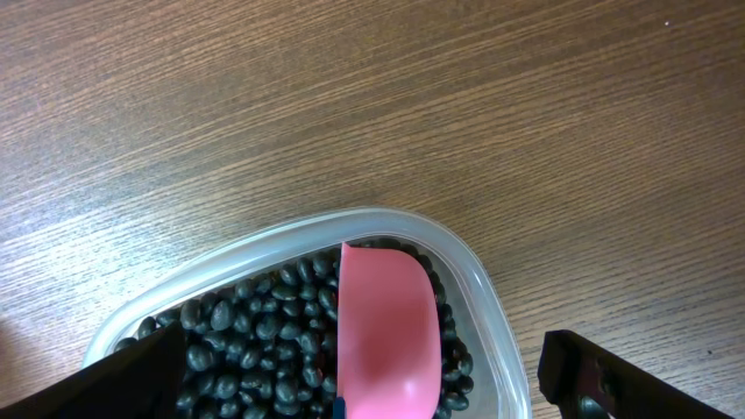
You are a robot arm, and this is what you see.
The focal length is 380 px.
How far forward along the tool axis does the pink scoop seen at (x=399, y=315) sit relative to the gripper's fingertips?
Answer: 33 mm.
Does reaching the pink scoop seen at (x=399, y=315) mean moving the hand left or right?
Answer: Right.
